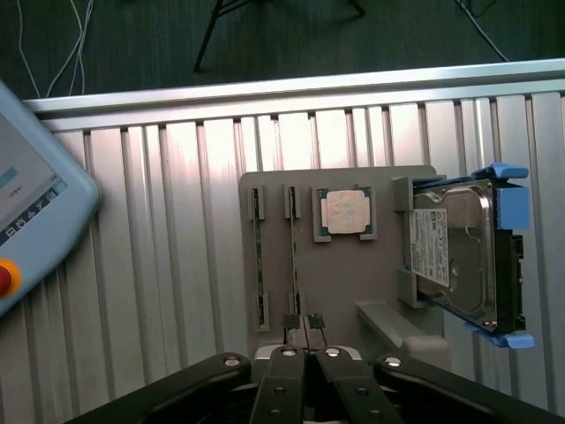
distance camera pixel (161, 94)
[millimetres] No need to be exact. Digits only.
367
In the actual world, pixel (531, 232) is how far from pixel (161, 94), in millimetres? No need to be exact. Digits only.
428
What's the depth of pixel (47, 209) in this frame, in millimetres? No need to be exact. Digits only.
332
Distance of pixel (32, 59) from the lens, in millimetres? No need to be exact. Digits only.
1212
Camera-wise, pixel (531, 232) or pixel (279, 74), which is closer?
pixel (531, 232)
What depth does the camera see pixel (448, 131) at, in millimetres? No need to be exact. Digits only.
375
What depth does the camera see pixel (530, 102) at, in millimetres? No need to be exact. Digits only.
382
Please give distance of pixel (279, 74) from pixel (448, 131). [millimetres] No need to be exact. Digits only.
922
